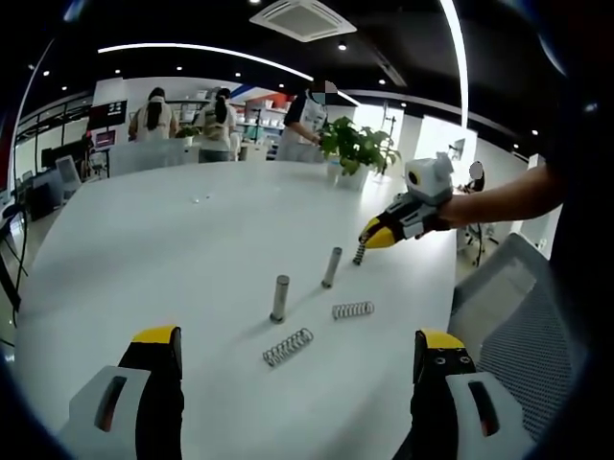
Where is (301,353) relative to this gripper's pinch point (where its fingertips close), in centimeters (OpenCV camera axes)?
(-0.7, 5.3, 5.9)

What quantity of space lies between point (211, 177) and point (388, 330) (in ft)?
2.51

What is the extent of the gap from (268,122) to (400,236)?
4.67m

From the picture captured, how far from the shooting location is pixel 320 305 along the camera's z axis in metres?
0.24

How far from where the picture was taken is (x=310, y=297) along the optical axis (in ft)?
0.81

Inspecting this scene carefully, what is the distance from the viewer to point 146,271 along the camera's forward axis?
0.714 ft

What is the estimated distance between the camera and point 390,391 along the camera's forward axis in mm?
139

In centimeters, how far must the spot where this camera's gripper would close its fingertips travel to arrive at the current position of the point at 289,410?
8.2

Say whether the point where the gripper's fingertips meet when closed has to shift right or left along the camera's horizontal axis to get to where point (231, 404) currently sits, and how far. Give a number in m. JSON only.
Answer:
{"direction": "left", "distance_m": 0.062}

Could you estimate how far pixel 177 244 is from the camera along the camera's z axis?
29.1 centimetres

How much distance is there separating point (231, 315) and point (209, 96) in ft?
16.36

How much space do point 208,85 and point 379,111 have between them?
444.5 centimetres

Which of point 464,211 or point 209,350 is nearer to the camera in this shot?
point 209,350

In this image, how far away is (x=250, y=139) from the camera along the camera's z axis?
11.194 ft

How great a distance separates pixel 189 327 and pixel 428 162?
1.251 feet

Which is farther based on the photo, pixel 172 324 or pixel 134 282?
pixel 134 282

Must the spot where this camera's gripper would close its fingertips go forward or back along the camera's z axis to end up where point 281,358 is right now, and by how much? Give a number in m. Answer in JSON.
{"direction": "forward", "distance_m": 0.049}

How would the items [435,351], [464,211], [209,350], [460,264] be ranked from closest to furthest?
[435,351] → [209,350] → [464,211] → [460,264]

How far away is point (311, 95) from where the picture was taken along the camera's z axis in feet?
4.35

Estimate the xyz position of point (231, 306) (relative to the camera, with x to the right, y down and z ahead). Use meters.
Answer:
(-0.083, 0.077, 0.211)

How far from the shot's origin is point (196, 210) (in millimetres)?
421

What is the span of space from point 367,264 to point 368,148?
0.64m

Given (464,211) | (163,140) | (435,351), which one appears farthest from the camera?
(163,140)

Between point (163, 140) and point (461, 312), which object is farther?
point (163, 140)

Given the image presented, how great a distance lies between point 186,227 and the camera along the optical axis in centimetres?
34.5

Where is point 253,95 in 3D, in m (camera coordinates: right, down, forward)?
(-1.270, -3.529, 4.011)

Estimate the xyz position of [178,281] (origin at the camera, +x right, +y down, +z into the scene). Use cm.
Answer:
(-16.3, 5.6, 22.2)
